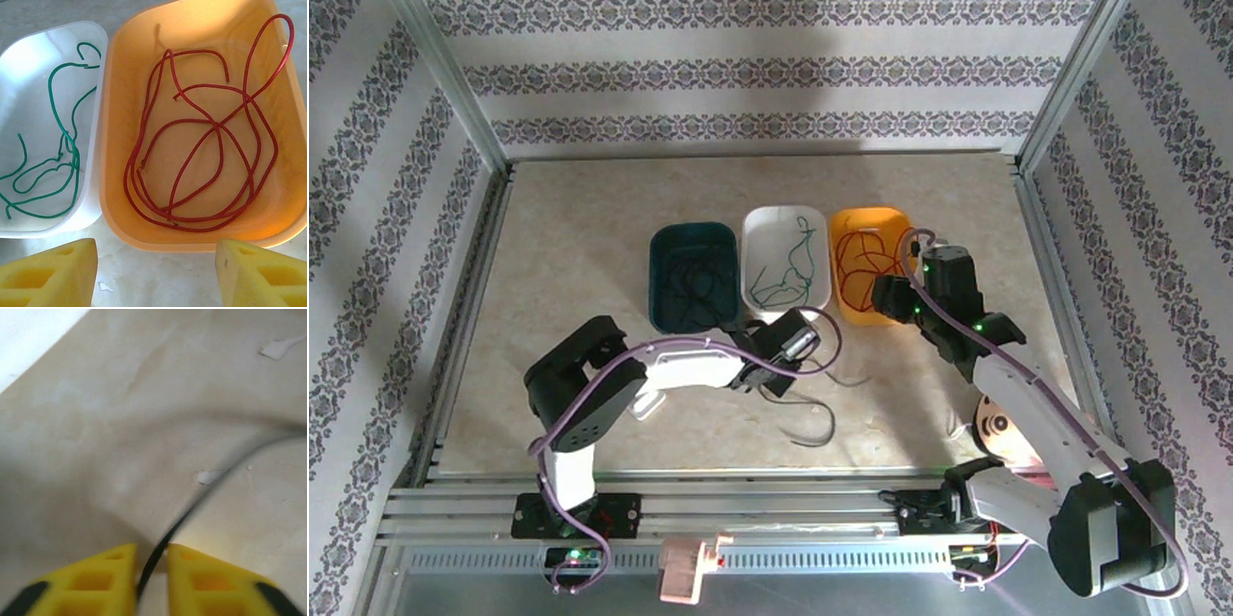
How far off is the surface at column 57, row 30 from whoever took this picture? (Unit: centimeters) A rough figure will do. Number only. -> 31
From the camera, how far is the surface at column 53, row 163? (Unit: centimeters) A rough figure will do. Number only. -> 31
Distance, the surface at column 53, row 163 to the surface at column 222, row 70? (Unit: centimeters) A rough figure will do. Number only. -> 23
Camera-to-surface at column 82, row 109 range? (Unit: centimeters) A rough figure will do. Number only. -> 33
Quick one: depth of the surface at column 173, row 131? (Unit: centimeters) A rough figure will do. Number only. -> 28
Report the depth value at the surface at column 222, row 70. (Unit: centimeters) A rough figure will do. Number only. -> 28
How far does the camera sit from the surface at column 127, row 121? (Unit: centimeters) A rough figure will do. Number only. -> 27
